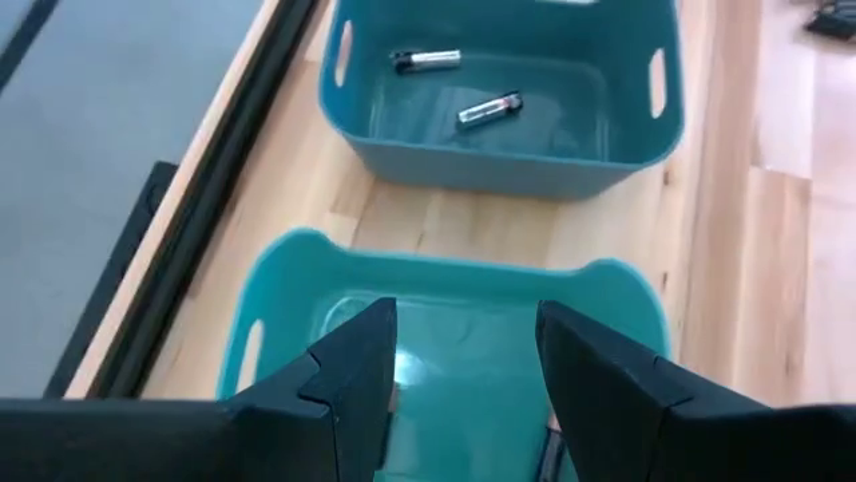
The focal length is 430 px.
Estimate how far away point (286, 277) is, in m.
0.237
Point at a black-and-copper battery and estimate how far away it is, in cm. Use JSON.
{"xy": [500, 107], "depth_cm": 31.7}
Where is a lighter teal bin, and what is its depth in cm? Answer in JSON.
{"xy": [471, 414], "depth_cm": 26.6}
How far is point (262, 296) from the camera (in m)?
0.224
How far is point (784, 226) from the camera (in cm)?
30.2
